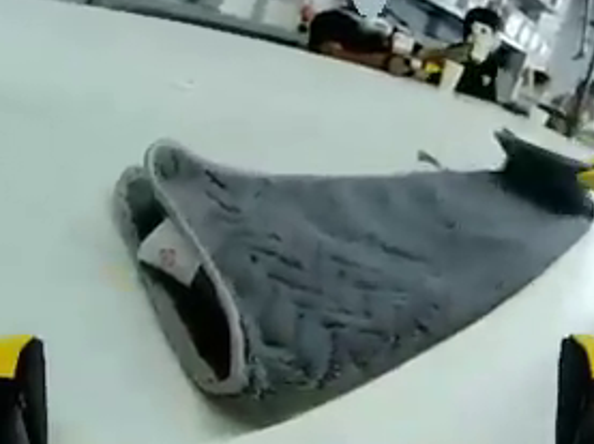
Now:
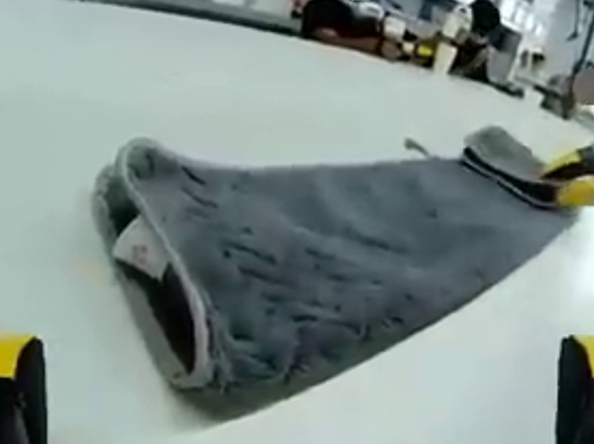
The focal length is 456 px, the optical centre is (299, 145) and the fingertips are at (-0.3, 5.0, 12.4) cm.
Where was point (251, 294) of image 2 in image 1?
[280, 300]
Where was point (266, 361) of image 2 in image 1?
[302, 368]
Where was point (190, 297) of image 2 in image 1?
[224, 301]
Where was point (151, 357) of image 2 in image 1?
[178, 361]
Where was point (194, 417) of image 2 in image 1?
[223, 423]
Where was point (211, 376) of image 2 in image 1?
[247, 382]
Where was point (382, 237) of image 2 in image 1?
[404, 246]
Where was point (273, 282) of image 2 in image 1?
[299, 288]
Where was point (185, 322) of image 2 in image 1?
[217, 327]
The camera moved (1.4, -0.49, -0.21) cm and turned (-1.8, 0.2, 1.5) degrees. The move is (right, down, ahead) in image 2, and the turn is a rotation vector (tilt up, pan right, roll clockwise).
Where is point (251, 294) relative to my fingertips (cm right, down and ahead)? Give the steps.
Match in image 1: (280, 300)
Lens distortion: small
Without the rotation = (280, 300) rotated by (1.8, -0.2, -1.5) degrees = (282, 285)
Shift in x = 282 - 251 = 31 px
Pixels from centre = 282 - 299 = -17 px
Depth = (focal length · move right - pixels from centre · move ahead) / shift = (456 · 1.4 - (-17) · (-0.21)) / 31 = (638.4 - 3.57) / 31 = 634.83 / 31 = 20.5 cm
Right of the camera ≈ -2.2 cm
Down from the camera ≈ 7.0 cm
From the fingertips = (right, down, depth) - fingertips = (-2.2, 7.0, 20.5) - (-0.3, 5.0, 12.4) = (-1.9, 2.0, 8.1) cm
Between the fingers? no
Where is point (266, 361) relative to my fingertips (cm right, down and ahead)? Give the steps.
Match in image 1: (302, 368)
Lens distortion: noticeable, but triangulation still works here
Without the rotation = (302, 368) rotated by (1.8, -0.2, -1.5) degrees = (306, 350)
Shift in x = 306 - 266 = 40 px
Pixels from centre = 306 - 299 = 7 px
Depth = (focal length · move right - pixels from centre · move ahead) / shift = (456 · 1.4 - 7 · (-0.21)) / 40 = (638.4 - (-1.47)) / 40 = 639.87 / 40 = 16.0 cm
Right of the camera ≈ -1.2 cm
Down from the camera ≈ 8.2 cm
From the fingertips = (right, down, depth) - fingertips = (-1.2, 8.2, 16.0) - (-0.3, 5.0, 12.4) = (-0.9, 3.2, 3.6) cm
Between the fingers? no
